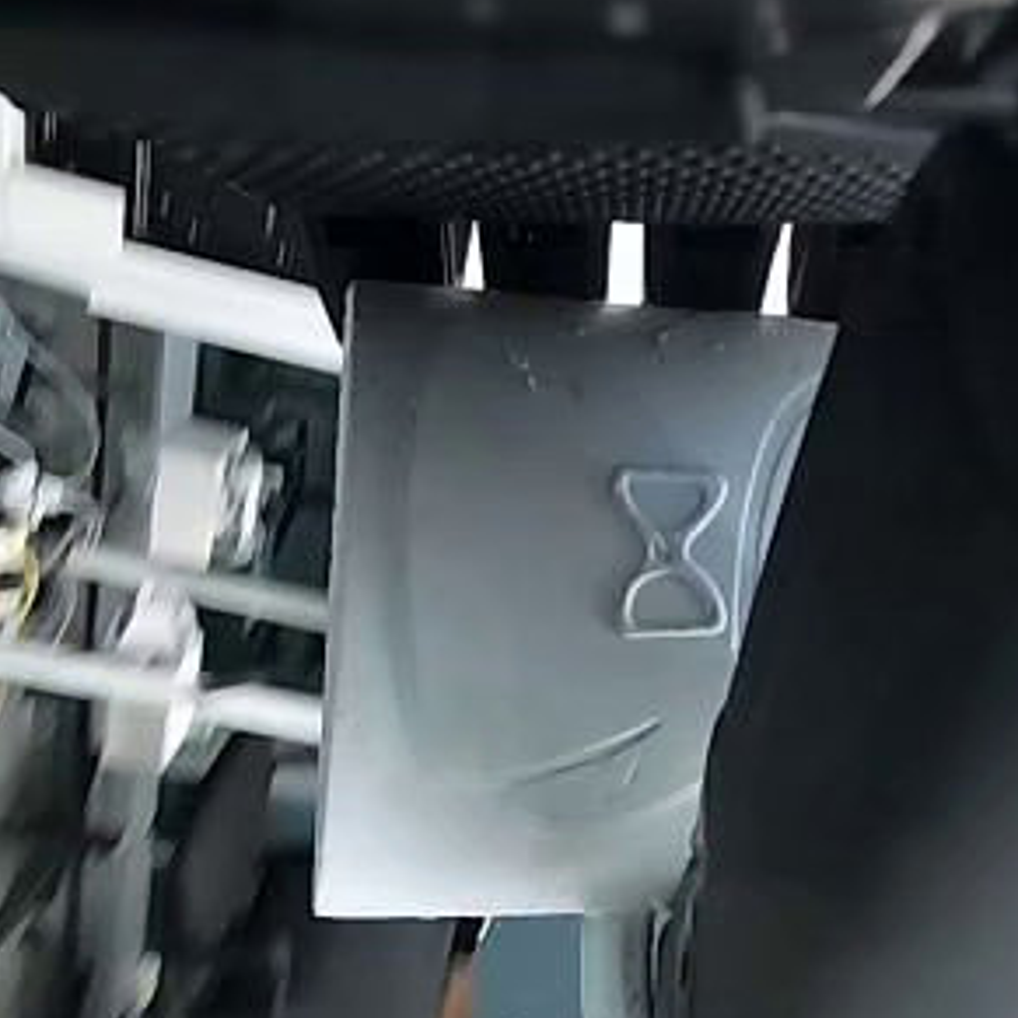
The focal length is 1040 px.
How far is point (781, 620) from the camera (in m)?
0.062
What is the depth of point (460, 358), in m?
0.100
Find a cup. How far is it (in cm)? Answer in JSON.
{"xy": [550, 578], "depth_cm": 10.0}
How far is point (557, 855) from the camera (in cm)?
10.4
